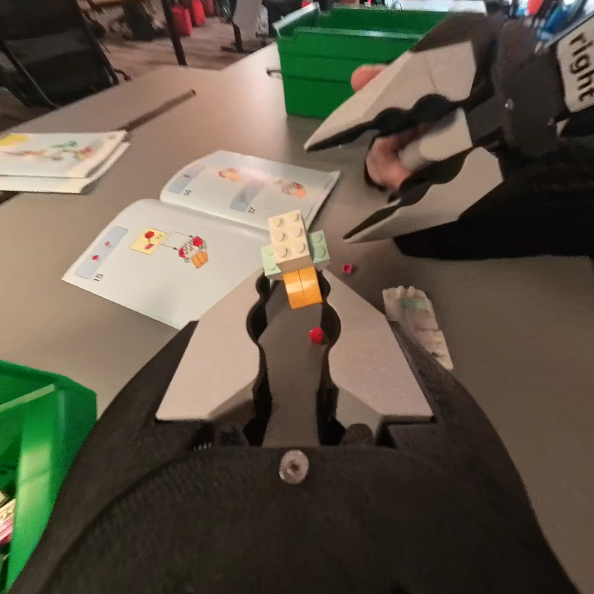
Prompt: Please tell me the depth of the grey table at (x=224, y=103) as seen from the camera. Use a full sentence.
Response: The z-distance from the camera to the grey table at (x=224, y=103) is 44.7 cm.

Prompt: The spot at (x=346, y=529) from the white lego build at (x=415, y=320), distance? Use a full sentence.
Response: The Euclidean distance from the spot at (x=346, y=529) to the white lego build at (x=415, y=320) measures 14.6 cm.

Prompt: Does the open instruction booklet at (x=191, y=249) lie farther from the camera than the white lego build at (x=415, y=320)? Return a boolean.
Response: true

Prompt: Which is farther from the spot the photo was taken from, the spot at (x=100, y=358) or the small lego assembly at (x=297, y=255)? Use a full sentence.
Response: Of the spot at (x=100, y=358) and the small lego assembly at (x=297, y=255), the more distant from the viewpoint is the spot at (x=100, y=358).

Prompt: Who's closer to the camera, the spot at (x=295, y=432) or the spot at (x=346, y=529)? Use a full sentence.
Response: Depth-wise, of the spot at (x=295, y=432) and the spot at (x=346, y=529), the nearer is the spot at (x=346, y=529).

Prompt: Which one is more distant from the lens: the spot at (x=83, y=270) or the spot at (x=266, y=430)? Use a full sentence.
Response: Between the spot at (x=83, y=270) and the spot at (x=266, y=430), the object deeper in the scene is the spot at (x=83, y=270).

